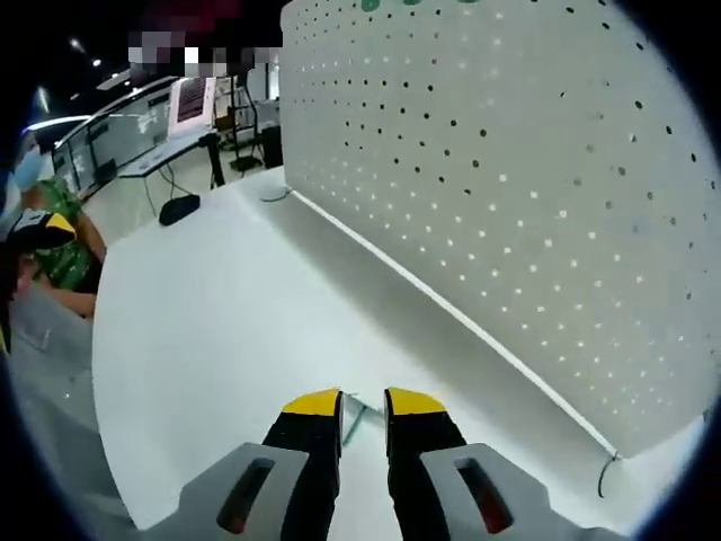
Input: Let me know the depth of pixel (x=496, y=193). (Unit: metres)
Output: 0.150 metres.
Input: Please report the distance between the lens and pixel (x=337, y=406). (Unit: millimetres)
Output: 84 millimetres.
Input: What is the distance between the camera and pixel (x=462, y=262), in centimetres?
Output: 20.7 centimetres.
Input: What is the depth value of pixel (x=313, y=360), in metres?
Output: 0.199 metres.
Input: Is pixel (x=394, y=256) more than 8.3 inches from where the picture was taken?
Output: Yep.
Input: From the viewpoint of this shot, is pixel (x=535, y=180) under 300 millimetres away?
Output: Yep.
